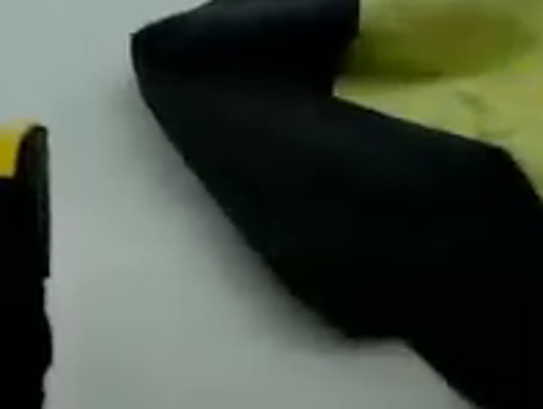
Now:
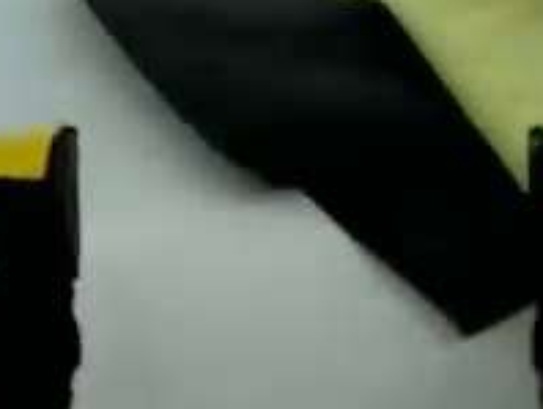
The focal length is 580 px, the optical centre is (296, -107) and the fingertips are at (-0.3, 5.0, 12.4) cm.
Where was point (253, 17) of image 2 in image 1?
[343, 147]
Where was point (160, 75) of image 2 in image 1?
[240, 211]
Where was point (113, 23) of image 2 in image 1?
[190, 150]
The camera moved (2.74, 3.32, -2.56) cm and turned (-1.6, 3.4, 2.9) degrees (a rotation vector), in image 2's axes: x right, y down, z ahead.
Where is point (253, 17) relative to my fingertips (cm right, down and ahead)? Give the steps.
In image 1: (343, 147)
Lens distortion: too large to triangulate
Depth by eye ≈ 18.4 cm
Right of the camera = (x − centre x) × depth / focal length = (253 − 296) × 18.4 / 580 = -1.4 cm
Down from the camera = (y − centre y) × depth / focal length = (17 − (-107)) × 18.4 / 580 = 3.9 cm
From the fingertips = (right, down, depth) − fingertips = (-1.4, 3.9, 18.4) − (-0.3, 5.0, 12.4) = (-1.1, -1.1, 6.0) cm
Between the fingers? no
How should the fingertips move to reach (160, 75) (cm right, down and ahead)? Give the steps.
In image 1: (240, 211)
Lens distortion: too large to triangulate
Depth by eye ≈ 17.6 cm
Right of the camera ≈ -4.4 cm
Down from the camera ≈ 5.8 cm
From the fingertips = (right, down, depth) − fingertips = (-4.4, 5.8, 17.6) − (-0.3, 5.0, 12.4) = (-4.1, 0.8, 5.2) cm
Between the fingers? no
